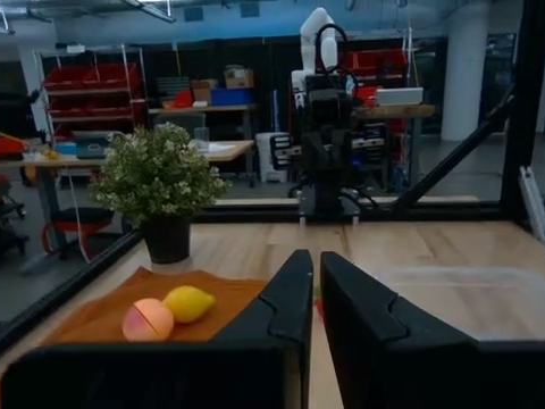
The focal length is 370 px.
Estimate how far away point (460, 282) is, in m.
0.509
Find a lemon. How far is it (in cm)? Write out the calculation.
Pixel: (187, 301)
Edges: (175, 288), (201, 315)
Span in the image = sqrt((201 - 175)**2 + (315 - 288)**2) = 37 px
Physical span ~ 4.4 cm
Depth = focal length * physical span / span in the image = 370 * 4.4 / 37 = 44.0 cm
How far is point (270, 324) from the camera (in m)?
0.064
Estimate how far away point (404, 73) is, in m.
3.604
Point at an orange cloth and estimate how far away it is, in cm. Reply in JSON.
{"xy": [92, 325], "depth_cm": 42.4}
